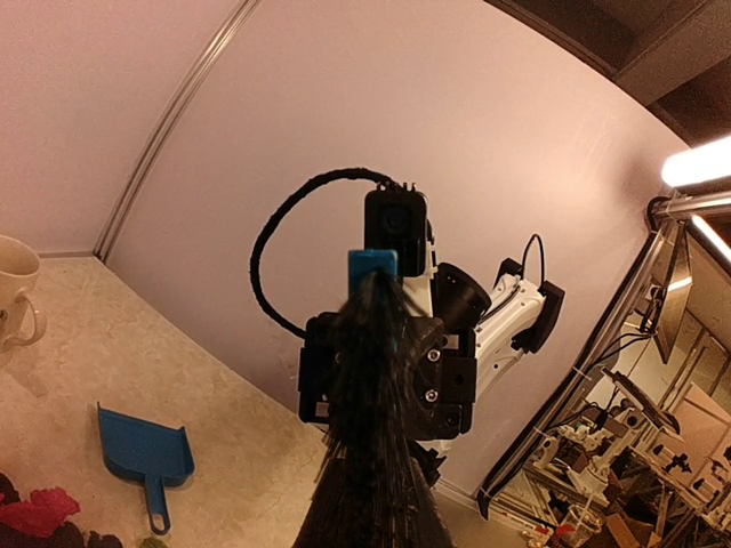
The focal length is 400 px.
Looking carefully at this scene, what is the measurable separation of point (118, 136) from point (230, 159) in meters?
0.247

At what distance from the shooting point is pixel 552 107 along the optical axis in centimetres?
70.8

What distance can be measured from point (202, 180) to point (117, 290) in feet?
0.955

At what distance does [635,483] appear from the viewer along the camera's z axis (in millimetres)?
3011

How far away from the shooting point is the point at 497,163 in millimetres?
729

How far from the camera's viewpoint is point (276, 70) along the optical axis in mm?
763

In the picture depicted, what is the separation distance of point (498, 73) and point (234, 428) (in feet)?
2.652

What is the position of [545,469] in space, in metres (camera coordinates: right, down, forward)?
(0.584, 0.639, 1.129)

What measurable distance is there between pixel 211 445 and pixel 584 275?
72.3 cm

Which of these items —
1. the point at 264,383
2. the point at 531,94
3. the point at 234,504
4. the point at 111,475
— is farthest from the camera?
the point at 264,383

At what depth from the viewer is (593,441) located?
112.7 centimetres

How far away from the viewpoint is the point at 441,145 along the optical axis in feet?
2.422

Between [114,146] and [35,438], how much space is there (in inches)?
23.70

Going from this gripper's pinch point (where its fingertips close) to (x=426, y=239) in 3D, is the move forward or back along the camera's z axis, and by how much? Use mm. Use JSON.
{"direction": "forward", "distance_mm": 132}

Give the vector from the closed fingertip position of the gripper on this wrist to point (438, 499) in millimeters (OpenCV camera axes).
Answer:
(138, 389, 604)

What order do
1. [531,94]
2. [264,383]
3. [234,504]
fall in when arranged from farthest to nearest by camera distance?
[264,383], [531,94], [234,504]

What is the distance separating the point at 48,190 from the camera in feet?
1.876

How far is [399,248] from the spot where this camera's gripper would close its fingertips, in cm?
14.7

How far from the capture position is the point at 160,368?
23.10 inches

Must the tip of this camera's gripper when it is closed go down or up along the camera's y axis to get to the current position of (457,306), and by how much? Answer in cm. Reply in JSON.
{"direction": "up", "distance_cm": 2.5}

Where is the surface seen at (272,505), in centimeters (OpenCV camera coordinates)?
(-12.3, 30.0, 45.7)

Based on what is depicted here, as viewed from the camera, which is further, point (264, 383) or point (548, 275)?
point (264, 383)

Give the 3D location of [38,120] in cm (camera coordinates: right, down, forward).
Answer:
(-53.4, -25.0, 46.9)

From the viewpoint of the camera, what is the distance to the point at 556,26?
2.335 m

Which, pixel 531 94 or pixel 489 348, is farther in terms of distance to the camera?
pixel 531 94

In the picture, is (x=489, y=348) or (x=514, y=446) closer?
(x=489, y=348)

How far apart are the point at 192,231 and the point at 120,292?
20.3 cm
